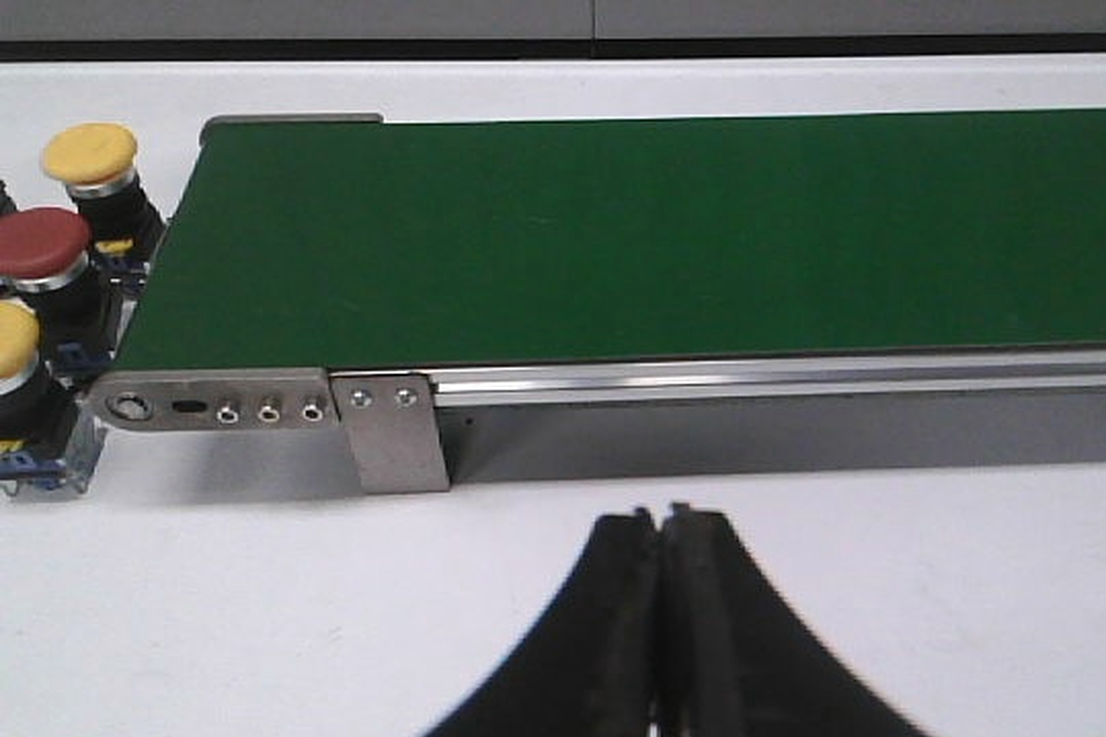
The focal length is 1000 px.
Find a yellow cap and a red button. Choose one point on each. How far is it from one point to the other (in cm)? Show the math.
Yellow cap: pixel (89, 152), depth ~ 42.4 cm
Red button: pixel (44, 239), depth ~ 38.5 cm
Gap in the image plane ~ 4.1 cm
Depth gap = 42.4 - 38.5 = 3.9 cm
Straight-line distance = sqrt(gap in the image plane**2 + depth gap**2) = sqrt(4.1**2 + 3.9**2) = 5.7 cm
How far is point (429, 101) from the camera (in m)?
0.582
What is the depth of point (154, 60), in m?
0.611
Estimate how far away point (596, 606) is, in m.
0.095
